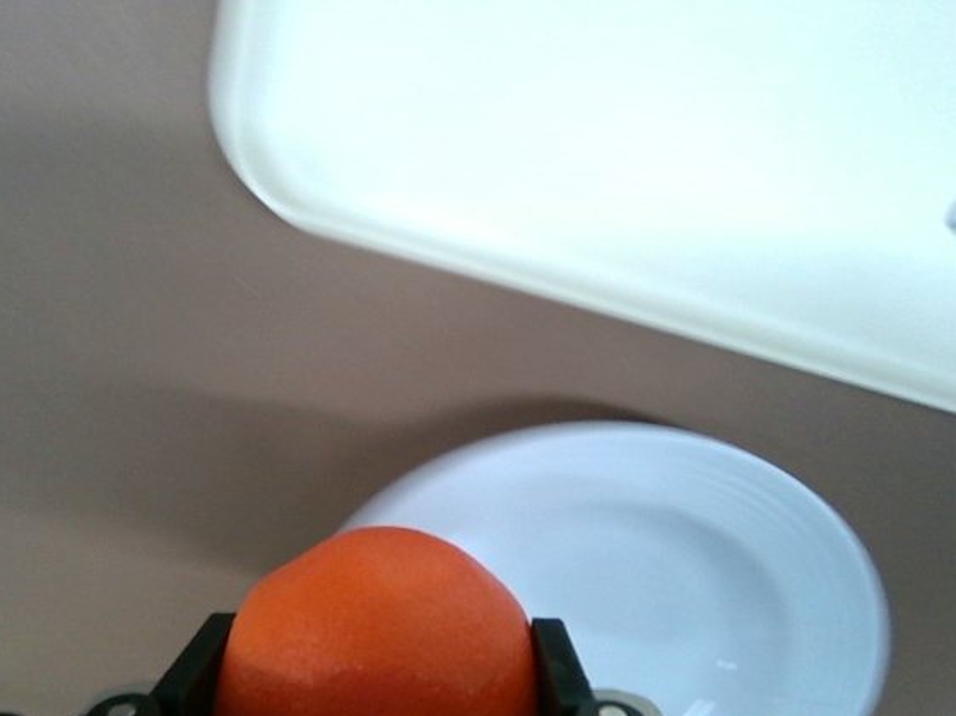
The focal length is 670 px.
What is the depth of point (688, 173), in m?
0.21
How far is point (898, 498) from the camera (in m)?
0.25
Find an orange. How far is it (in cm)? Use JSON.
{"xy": [378, 679], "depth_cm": 12.2}
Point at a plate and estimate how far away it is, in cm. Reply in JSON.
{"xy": [714, 590], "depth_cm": 26.4}
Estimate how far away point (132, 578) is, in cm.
27.8
